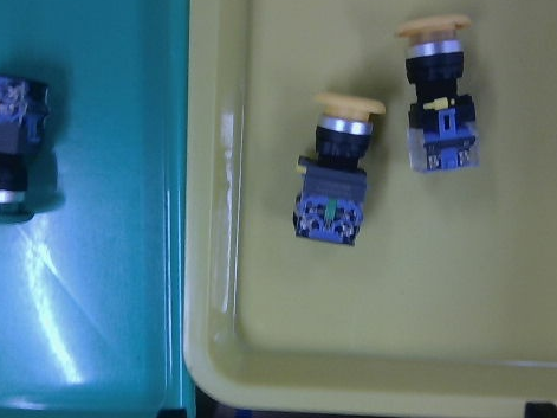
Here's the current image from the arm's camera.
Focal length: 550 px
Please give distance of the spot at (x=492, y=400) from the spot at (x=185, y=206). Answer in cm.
Around 20.5 cm
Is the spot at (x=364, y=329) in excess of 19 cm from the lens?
Yes
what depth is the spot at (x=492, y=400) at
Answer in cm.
Around 30.6 cm
